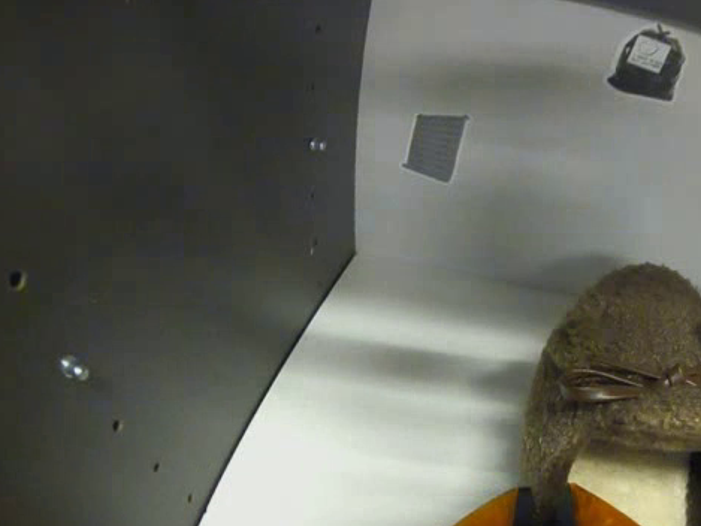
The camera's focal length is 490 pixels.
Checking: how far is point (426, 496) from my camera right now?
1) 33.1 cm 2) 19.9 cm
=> 2
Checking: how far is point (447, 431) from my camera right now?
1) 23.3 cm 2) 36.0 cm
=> 1
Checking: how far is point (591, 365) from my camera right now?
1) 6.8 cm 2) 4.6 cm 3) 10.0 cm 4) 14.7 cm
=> 4
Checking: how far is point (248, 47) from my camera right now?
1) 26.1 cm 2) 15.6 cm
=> 2
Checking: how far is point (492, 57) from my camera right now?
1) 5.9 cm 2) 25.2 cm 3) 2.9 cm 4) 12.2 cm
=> 2
